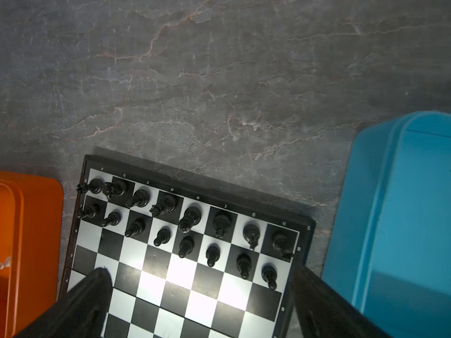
**Identify whether the board @ (175, 297) is left or right of the gripper in the image.**
left

**Looking at the image, is the blue plastic tray @ (400, 265) situated on the gripper's left or right?**
right

**What distance along the pointing axis separates the jaws from the board @ (175, 297)?**
7.3 cm

